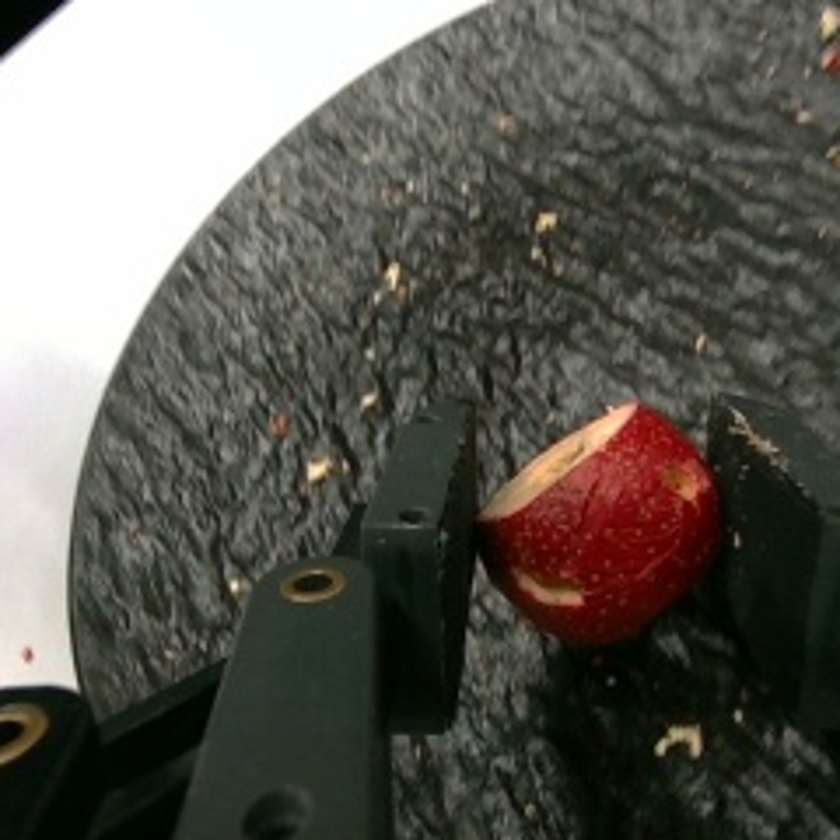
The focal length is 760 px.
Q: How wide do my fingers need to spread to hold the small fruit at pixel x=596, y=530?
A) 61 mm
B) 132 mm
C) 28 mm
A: C
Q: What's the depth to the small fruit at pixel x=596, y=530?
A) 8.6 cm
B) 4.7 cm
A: A
